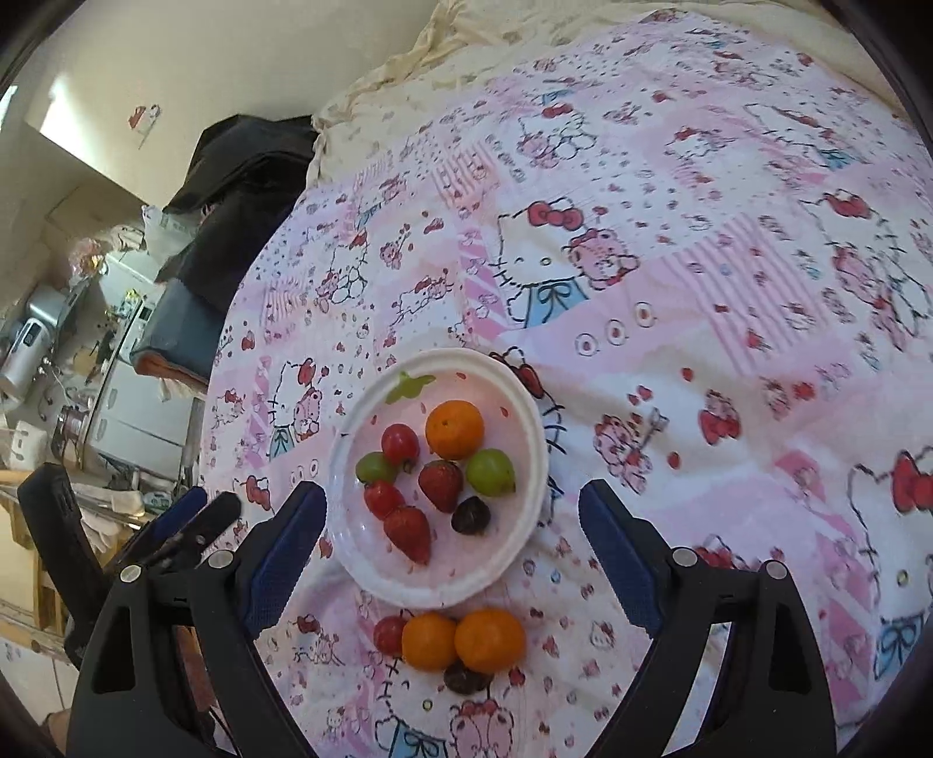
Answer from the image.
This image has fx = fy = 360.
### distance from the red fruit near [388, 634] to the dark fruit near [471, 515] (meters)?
0.110 m

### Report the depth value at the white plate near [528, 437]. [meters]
0.225 m

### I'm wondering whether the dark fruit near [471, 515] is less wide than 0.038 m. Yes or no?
Yes

